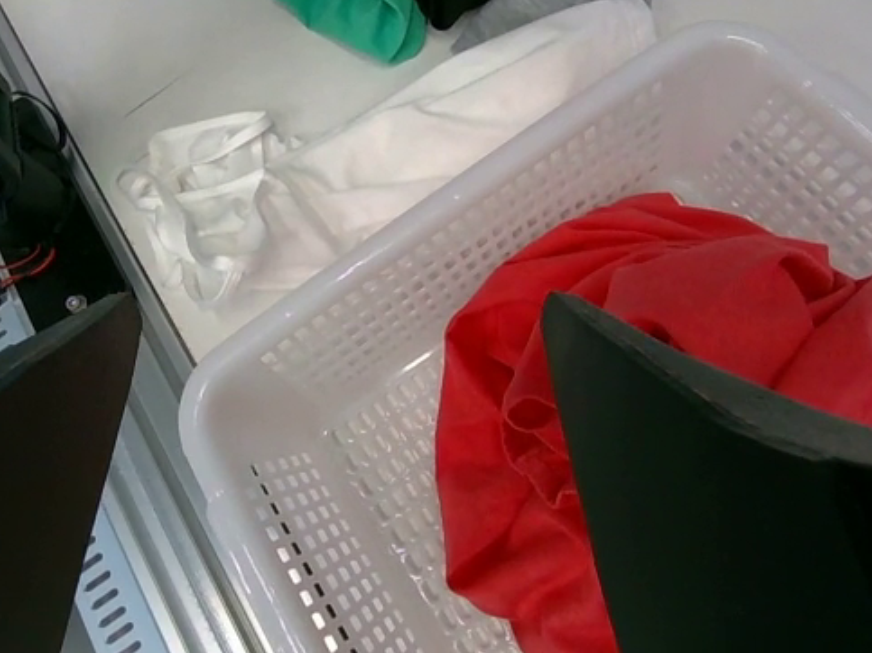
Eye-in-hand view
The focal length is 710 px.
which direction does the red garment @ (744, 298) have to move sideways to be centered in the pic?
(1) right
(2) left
2
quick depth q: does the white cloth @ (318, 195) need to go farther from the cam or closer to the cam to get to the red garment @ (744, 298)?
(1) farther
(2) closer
2
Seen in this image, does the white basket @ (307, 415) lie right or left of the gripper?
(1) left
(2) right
1
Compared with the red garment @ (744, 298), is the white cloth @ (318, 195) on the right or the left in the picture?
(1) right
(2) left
2
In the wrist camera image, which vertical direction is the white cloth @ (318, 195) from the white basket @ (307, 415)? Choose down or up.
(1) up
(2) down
1
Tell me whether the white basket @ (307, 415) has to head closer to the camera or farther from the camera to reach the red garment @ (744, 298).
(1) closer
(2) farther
1
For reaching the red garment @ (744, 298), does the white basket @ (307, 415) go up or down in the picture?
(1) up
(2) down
1
